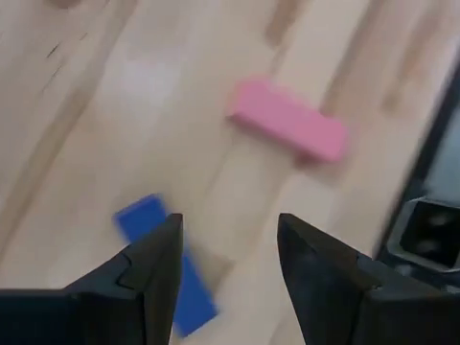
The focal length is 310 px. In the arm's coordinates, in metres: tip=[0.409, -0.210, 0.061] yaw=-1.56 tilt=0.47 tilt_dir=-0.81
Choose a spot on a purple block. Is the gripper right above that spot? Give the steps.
Purple block: at (148, 219)
Spot straight below the gripper: (181, 205)
Error right in the image ≈ -0.020 m
Error up in the image ≈ -0.005 m
Image right, in the arm's axes = (cos(yaw), sin(yaw)) = (cos(-1.56), sin(-1.56)) = (0.011, -1.000)
Image up, in the arm's axes = (-sin(yaw), cos(yaw)) = (1.000, 0.011)
Move = error right · image right + error up · image up = -0.020 · (0.011, -1.000) + (-0.005) · (1.000, 0.011) = (-0.005, 0.020) m
New position = tip + move = (0.409, -0.210) + (-0.005, 0.020) = (0.404, -0.190) m
Length of the move = √((-0.005)² + 0.020²) = 0.021 m
Lined up (within 0.02 m)? 0.021 ≥ 0.02, so no
